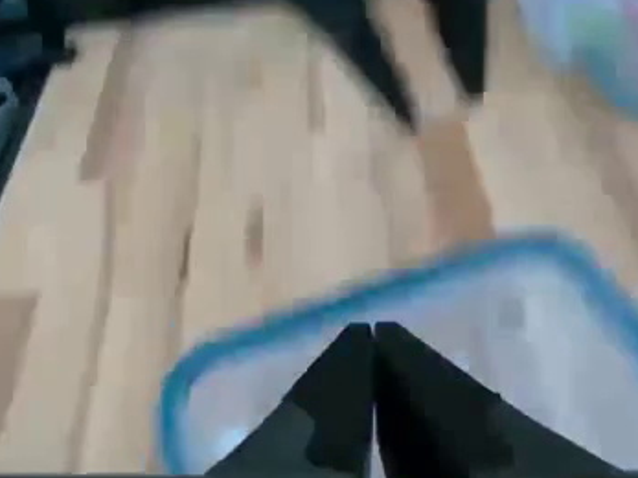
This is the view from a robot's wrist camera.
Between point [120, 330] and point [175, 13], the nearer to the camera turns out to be point [120, 330].
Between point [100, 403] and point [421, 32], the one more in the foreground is point [100, 403].
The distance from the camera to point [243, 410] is 0.29 m.
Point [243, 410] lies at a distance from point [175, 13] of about 0.40 m.
